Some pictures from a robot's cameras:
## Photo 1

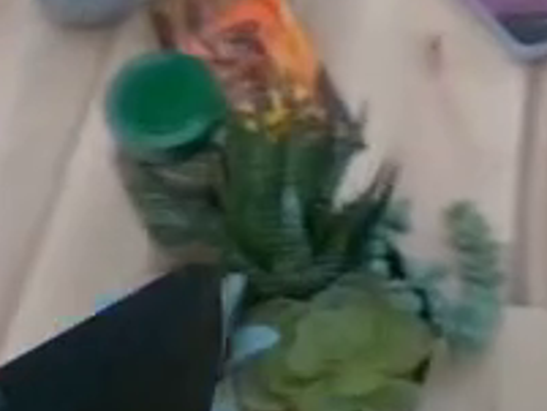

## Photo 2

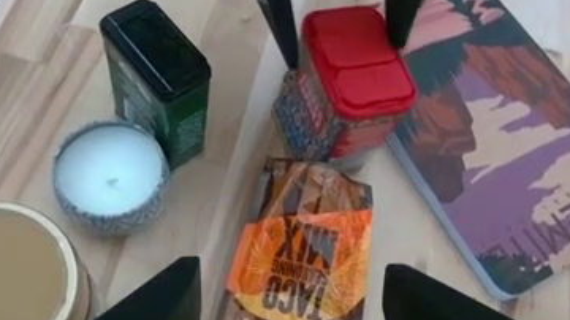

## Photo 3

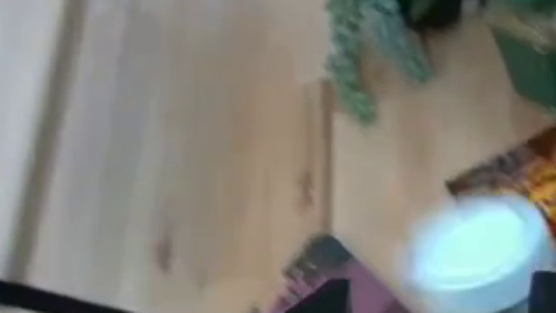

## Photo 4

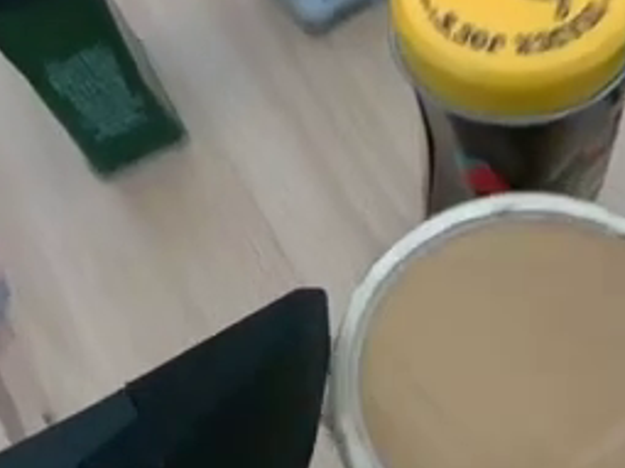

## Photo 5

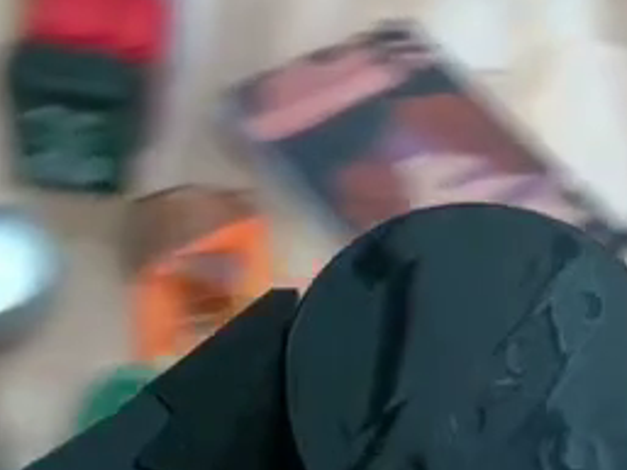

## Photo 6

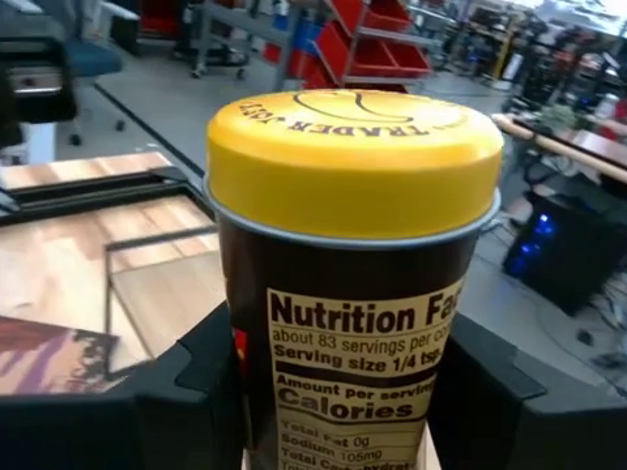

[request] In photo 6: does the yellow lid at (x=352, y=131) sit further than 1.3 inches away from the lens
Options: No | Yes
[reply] Yes
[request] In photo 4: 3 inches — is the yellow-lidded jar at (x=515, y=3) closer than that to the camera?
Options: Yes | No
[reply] No
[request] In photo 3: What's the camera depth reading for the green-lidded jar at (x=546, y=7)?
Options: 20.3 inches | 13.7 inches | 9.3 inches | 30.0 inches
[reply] 9.3 inches
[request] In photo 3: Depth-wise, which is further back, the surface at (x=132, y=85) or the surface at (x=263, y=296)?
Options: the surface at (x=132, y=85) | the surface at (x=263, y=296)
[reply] the surface at (x=132, y=85)
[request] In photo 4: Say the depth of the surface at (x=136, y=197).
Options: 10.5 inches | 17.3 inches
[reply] 10.5 inches
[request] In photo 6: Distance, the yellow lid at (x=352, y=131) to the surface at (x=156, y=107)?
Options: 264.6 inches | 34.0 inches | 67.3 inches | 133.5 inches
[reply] 133.5 inches
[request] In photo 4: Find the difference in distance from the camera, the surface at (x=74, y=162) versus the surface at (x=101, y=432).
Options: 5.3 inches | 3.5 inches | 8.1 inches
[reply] 8.1 inches
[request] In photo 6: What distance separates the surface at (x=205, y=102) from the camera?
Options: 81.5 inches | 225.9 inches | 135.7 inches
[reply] 135.7 inches
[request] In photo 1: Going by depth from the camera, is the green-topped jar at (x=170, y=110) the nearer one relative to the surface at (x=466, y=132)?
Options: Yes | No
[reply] Yes
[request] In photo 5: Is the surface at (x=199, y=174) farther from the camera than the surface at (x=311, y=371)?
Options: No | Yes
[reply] Yes
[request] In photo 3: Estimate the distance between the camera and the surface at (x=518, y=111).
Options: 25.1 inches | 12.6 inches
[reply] 12.6 inches
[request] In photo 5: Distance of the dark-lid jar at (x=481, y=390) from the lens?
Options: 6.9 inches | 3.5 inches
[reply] 3.5 inches
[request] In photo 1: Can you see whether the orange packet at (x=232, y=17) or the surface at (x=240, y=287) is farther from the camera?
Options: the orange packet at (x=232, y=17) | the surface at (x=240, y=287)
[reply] the orange packet at (x=232, y=17)
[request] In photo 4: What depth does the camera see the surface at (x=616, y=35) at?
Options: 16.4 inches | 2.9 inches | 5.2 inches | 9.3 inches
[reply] 5.2 inches
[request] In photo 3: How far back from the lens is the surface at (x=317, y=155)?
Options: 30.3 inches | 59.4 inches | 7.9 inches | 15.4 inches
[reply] 15.4 inches
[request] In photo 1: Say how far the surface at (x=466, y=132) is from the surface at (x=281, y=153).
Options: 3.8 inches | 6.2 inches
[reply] 6.2 inches
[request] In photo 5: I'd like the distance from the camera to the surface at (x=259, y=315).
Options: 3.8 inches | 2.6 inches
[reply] 3.8 inches
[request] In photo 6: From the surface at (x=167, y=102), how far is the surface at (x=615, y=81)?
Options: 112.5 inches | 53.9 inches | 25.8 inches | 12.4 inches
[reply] 112.5 inches
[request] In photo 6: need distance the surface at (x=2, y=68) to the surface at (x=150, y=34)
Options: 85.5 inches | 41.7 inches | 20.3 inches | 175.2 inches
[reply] 175.2 inches
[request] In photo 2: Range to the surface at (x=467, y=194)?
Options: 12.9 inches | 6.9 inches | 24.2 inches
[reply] 12.9 inches
